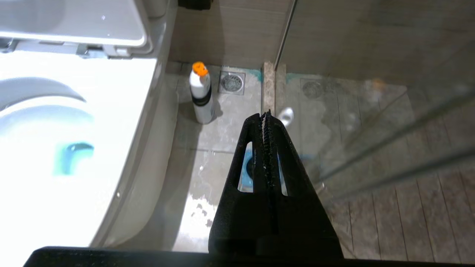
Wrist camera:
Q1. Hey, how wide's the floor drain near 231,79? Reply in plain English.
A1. Maybe 9.4 centimetres.

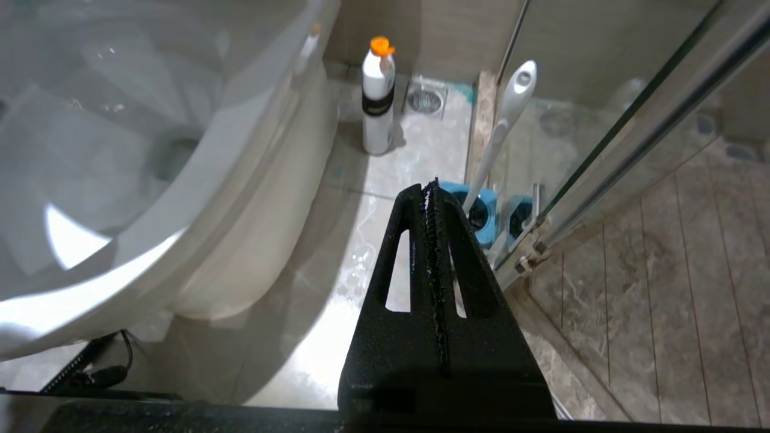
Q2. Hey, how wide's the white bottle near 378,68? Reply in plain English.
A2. Maybe 5.8 centimetres.

